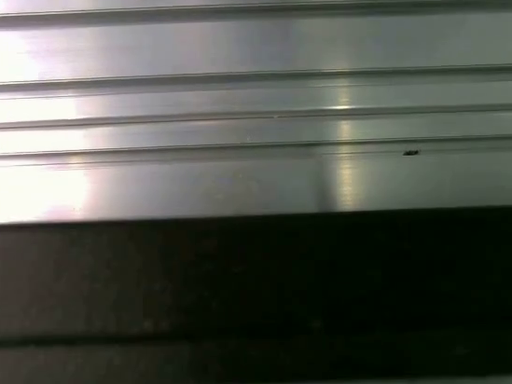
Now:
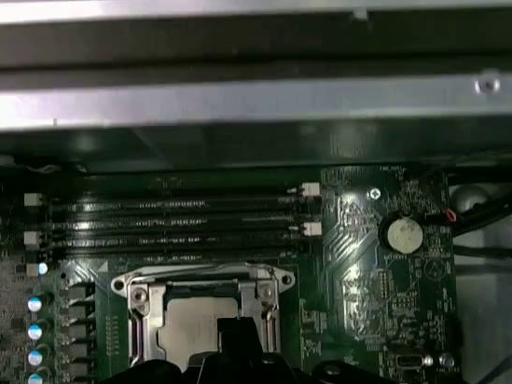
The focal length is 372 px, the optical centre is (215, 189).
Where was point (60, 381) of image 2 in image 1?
out of view
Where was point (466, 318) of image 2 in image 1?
out of view
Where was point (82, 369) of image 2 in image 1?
out of view
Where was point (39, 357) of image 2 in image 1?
out of view
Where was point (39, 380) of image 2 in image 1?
out of view
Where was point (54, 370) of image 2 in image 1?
out of view
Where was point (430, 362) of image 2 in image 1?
out of view
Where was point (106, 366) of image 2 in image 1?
out of view
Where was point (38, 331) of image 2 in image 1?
out of view
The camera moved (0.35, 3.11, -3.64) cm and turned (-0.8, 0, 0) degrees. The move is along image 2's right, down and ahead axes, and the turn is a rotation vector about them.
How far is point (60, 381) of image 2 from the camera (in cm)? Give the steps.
Match in image 1: out of view, so can't triangulate
Depth: about 20.5 cm
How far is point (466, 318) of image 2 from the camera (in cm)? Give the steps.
Match in image 1: out of view, so can't triangulate
Depth: about 21.9 cm
